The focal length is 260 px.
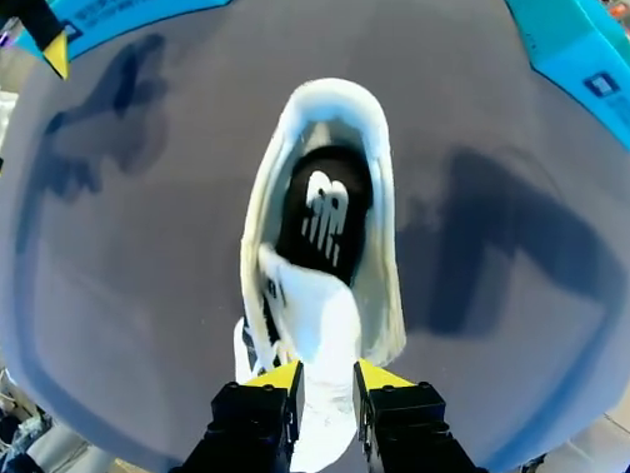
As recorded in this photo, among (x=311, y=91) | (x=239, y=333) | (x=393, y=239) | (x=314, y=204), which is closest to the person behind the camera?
(x=311, y=91)

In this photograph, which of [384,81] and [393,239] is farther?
[384,81]

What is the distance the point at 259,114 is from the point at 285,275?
6.56 inches

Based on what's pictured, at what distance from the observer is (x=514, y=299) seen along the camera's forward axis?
0.215m

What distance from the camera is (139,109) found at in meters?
0.214

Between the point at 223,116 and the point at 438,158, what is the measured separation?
0.199m

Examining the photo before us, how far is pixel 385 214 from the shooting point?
12.6 centimetres

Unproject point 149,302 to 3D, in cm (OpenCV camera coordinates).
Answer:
(-16.2, 5.9, 21.3)

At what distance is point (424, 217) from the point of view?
0.705ft

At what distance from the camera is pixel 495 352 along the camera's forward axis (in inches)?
8.46

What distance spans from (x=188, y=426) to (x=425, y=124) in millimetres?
400

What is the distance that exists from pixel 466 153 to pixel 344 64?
145 millimetres

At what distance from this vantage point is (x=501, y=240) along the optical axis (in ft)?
0.706

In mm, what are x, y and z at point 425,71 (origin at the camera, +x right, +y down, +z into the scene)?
(109, -173, 215)

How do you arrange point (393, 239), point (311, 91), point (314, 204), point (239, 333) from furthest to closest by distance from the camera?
point (239, 333)
point (314, 204)
point (393, 239)
point (311, 91)

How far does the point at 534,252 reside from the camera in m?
0.215

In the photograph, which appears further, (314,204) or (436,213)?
(436,213)

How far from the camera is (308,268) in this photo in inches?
7.01

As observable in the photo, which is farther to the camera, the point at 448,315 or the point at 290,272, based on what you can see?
the point at 448,315

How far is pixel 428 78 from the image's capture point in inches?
8.47

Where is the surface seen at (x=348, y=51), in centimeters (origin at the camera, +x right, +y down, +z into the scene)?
(2.9, -18.6, 21.5)

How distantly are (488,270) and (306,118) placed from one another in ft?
0.715

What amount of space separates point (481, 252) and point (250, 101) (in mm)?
257
